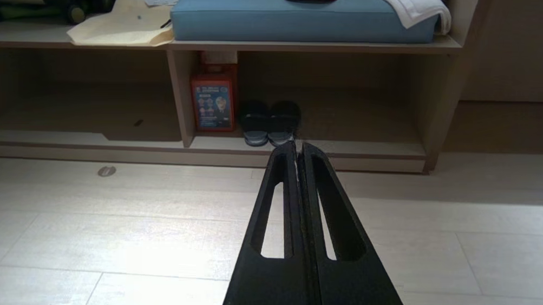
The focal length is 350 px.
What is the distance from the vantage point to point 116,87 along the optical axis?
1.54 m

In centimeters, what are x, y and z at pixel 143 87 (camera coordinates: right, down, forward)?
(-56.1, -28.3, 154.2)

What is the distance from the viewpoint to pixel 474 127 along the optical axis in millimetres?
1411

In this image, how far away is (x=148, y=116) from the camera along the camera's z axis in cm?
134.9

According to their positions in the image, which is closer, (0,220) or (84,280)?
(84,280)

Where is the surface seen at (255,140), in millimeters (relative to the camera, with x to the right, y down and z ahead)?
(-54, -41, 1182)

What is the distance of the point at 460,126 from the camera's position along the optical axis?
141.8cm

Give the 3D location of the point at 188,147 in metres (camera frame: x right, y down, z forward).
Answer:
(-0.280, -0.016, 1.185)

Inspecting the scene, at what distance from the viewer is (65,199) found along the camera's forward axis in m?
1.09

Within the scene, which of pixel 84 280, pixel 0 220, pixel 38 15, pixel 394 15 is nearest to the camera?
pixel 84 280

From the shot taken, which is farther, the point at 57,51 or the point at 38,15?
the point at 57,51

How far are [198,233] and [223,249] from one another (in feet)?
0.30

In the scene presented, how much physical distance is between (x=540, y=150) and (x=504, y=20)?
51.8 centimetres

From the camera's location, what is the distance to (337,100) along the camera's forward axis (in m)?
1.46

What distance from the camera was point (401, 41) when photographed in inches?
37.87

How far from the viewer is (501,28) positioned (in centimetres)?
140.6

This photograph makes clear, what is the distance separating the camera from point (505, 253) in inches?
36.23

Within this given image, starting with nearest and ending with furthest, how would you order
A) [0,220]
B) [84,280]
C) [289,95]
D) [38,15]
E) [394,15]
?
[84,280] < [394,15] < [0,220] < [38,15] < [289,95]

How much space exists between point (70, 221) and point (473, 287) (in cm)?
110.0

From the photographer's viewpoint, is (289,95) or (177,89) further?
(289,95)

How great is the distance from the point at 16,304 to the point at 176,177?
1.792 feet

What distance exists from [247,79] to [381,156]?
698mm

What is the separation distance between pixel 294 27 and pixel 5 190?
41.37 inches
